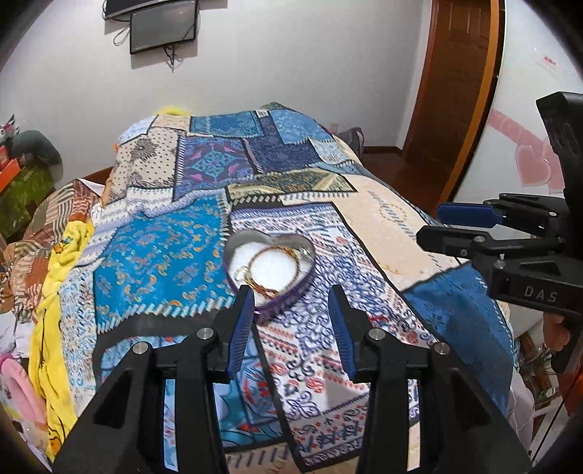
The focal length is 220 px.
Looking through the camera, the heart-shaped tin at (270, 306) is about 19.7 cm away.
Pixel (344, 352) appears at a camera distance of 7.6 cm.
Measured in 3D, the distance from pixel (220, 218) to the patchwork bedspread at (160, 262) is 11.8 cm.
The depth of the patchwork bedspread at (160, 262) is 24.0 cm.
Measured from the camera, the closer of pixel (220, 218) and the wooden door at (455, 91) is pixel (220, 218).
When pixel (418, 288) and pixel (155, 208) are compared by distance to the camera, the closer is pixel (418, 288).
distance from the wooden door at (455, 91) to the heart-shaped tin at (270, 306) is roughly 202.4 cm
